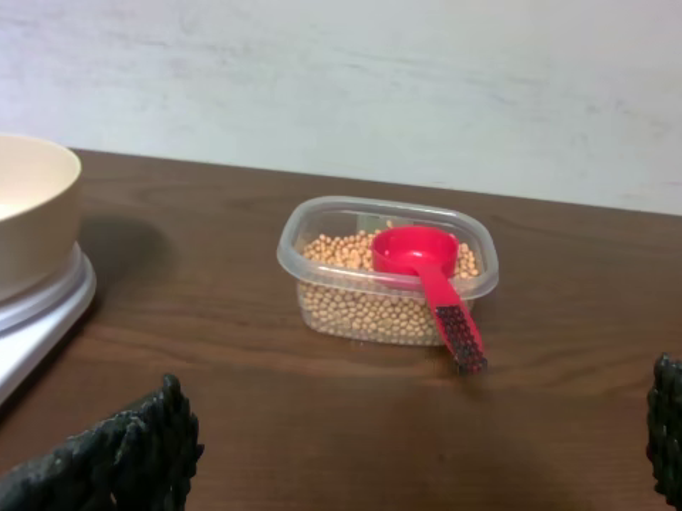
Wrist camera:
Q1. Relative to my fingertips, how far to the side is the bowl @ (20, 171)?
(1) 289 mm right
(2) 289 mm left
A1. (2) 289 mm left

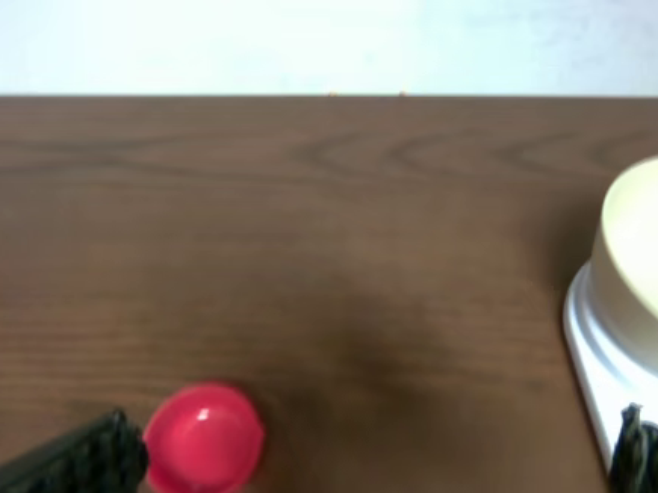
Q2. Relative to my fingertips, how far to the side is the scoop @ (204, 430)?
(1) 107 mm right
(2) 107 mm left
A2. (2) 107 mm left

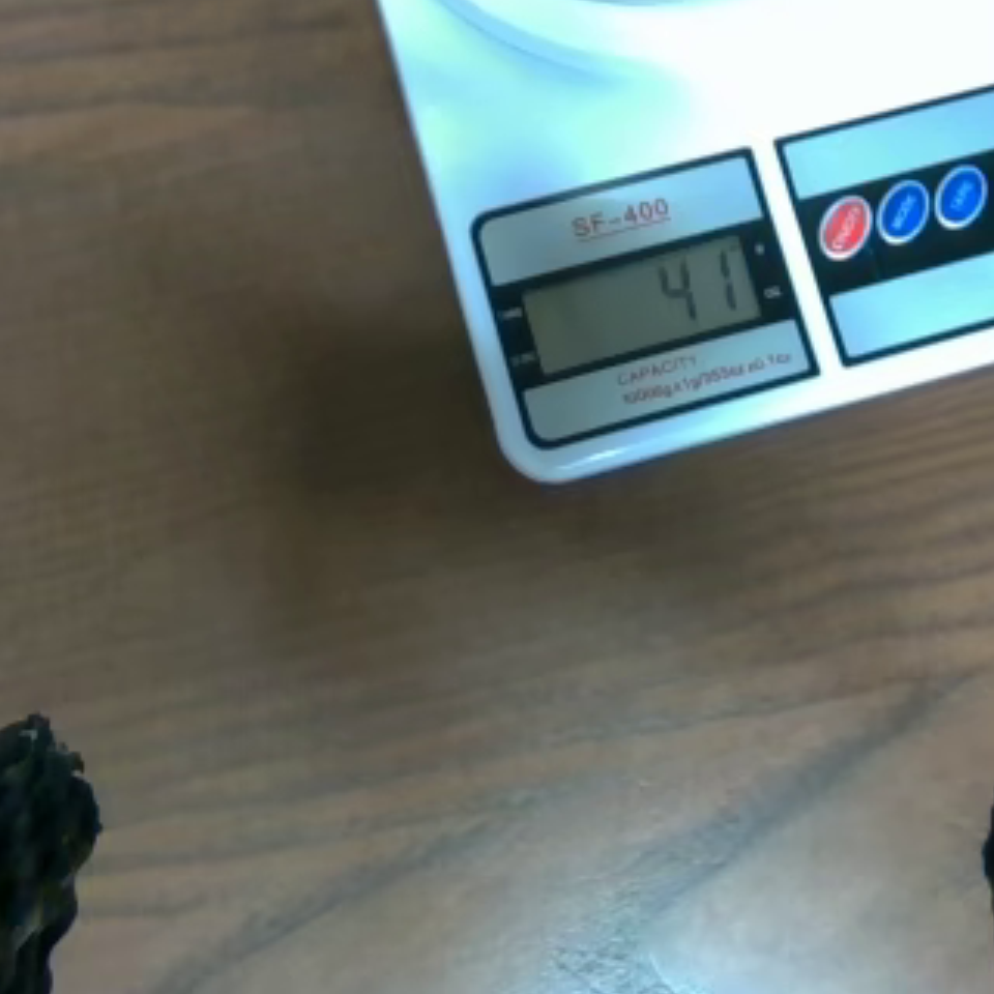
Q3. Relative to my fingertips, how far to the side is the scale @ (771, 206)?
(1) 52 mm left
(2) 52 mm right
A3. (2) 52 mm right

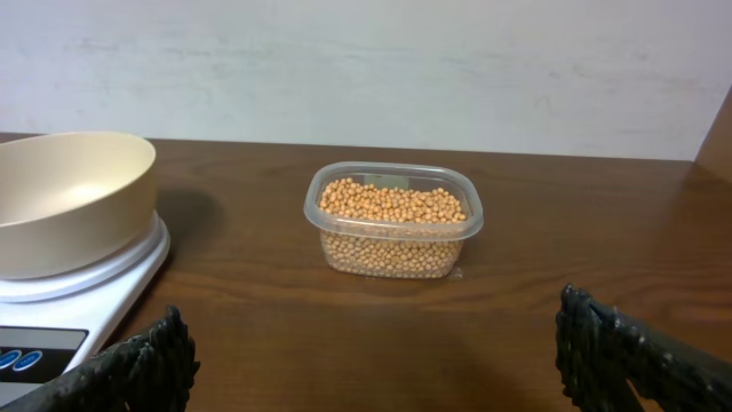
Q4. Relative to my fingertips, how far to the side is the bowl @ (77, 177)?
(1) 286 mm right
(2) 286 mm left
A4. (2) 286 mm left

